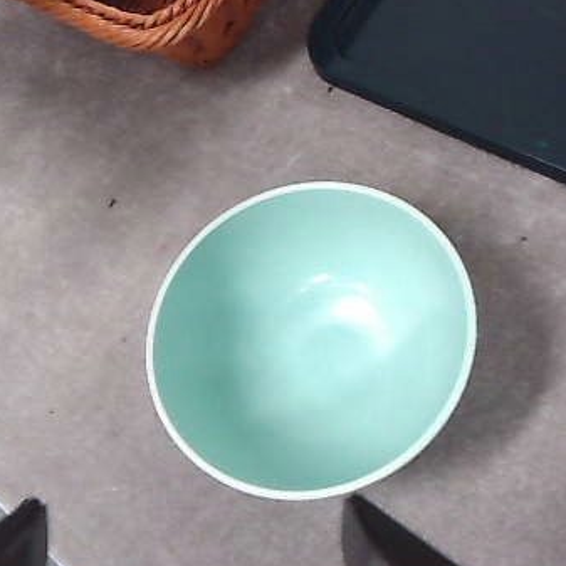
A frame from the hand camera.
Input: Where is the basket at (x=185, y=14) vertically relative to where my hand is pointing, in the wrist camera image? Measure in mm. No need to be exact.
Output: up: 85 mm
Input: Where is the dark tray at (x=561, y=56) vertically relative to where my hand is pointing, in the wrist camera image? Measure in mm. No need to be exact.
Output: up: 68 mm
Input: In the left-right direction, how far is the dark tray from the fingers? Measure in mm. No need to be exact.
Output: right: 155 mm
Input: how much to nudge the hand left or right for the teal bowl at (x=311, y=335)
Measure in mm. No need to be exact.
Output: right: 51 mm
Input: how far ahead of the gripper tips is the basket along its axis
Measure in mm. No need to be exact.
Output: 259 mm
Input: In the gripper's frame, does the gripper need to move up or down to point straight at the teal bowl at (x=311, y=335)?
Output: down
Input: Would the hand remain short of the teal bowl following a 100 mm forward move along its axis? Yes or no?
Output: yes
